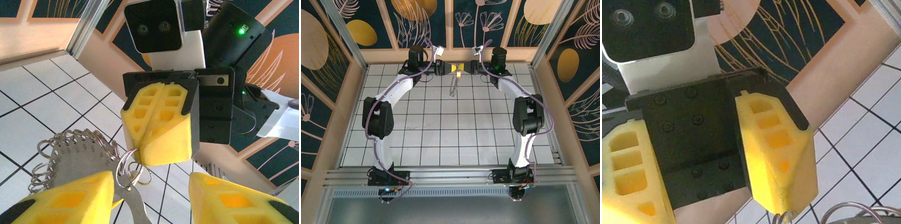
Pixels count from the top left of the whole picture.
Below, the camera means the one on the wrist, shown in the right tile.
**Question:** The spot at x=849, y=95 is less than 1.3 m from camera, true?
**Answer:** Yes

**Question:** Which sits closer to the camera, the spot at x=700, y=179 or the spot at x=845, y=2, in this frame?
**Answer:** The spot at x=700, y=179

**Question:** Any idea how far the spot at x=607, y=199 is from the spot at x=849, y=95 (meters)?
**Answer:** 0.697 m

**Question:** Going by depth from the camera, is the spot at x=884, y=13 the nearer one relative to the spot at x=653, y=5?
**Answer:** No

